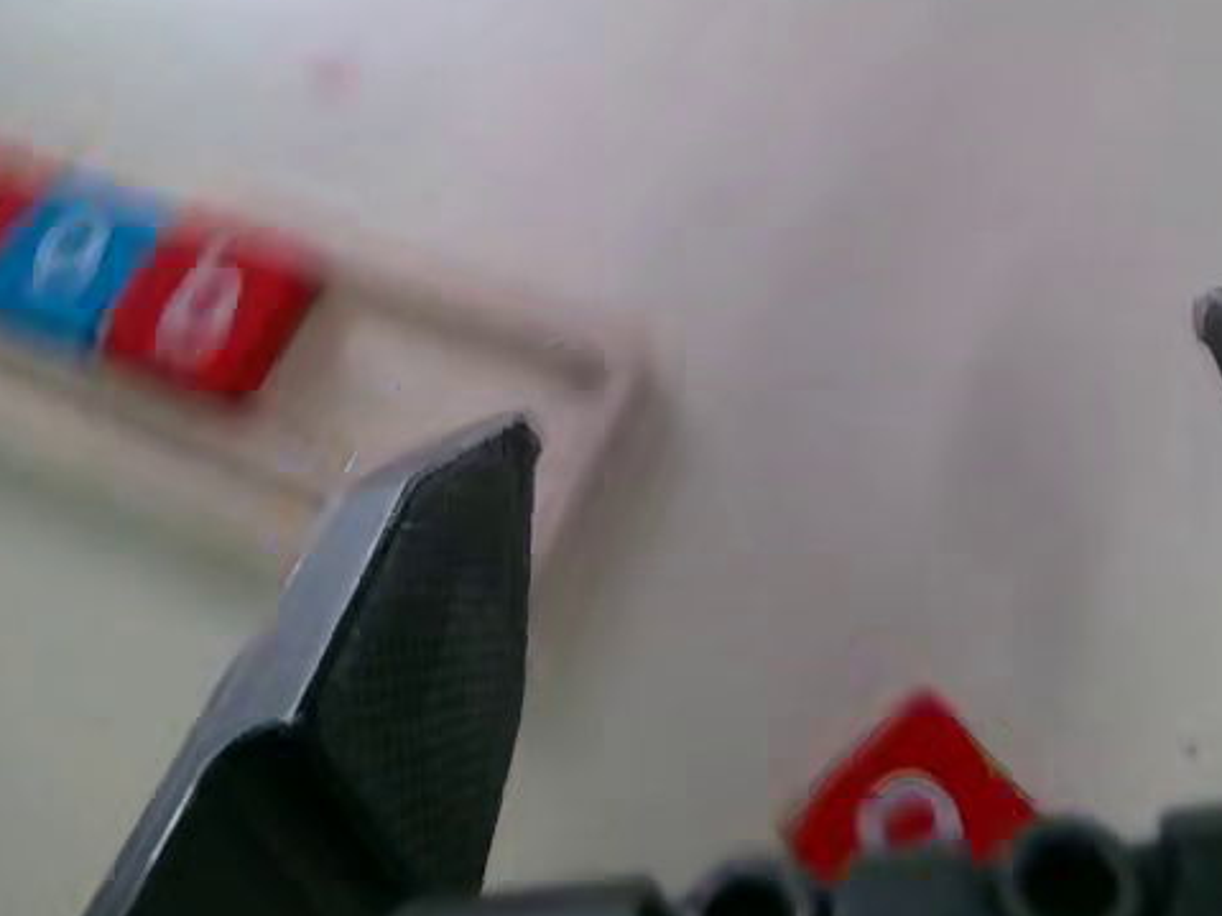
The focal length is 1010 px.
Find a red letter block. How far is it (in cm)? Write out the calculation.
Pixel: (210, 312)
Opposite edges: (176, 381), (249, 235)
Span in pixels = √((249 - 176)² + (381 - 235)²) = 163 px
Actual span ≈ 2.9 cm
Depth = focal length × actual span / span in pixels = 1010 × 2.9 / 163 = 18.0 cm
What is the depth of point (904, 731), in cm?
13.9
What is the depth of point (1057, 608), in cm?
14.7
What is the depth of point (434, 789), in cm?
7.2
